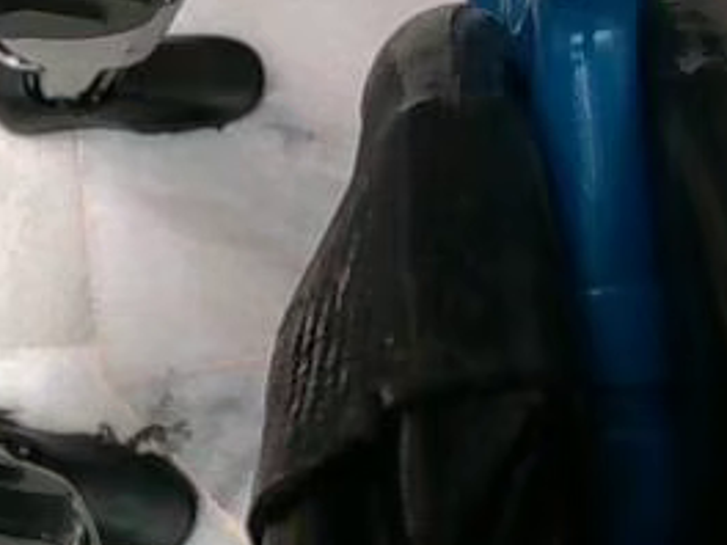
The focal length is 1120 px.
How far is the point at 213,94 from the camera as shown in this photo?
74.3 cm

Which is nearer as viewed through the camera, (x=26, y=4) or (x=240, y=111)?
(x=26, y=4)

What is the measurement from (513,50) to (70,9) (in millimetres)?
379

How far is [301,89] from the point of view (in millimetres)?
786

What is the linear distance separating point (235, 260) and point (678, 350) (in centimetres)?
70.5

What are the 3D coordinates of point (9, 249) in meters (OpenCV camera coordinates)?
(-0.234, -0.018, 0.772)

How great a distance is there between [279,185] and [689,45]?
705 mm

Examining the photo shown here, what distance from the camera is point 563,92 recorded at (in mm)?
68

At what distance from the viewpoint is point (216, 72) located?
742 mm

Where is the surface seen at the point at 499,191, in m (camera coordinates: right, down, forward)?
(0.008, -0.005, 0.065)

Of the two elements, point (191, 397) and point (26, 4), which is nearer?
point (26, 4)

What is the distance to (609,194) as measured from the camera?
6.8 centimetres

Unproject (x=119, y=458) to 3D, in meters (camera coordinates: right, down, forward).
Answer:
(-0.144, 0.109, 0.706)

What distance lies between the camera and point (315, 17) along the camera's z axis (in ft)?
2.617

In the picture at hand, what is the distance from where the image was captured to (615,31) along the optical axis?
0.067 metres

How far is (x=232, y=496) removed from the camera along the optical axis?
73.0 cm

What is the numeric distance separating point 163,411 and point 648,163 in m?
0.696

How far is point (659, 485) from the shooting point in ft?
0.215
